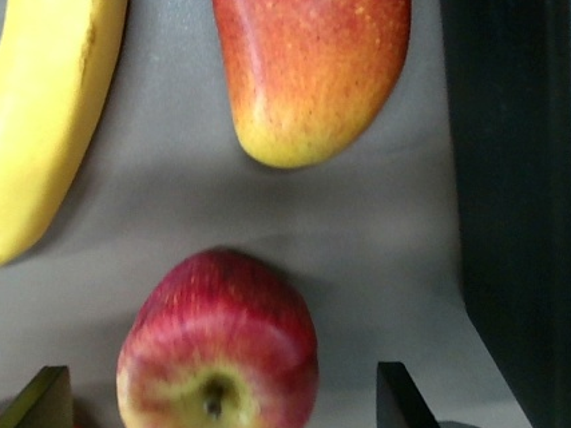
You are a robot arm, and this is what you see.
Prompt: sideways move needed to align with the apple at column 218, row 357?
Response: About 0.2 centimeters to the left, I think.

Prompt: Compute the x-y correction (gripper frame, no approach) needed to point the gripper at the banana at column 36, row 117.
Response: About 6.2 centimeters to the left and 8.2 centimeters up.

Prompt: Please estimate how far the banana at column 36, row 117 lies ahead of the gripper tips along its pointing axis.
Response: It's 1.1 centimeters.

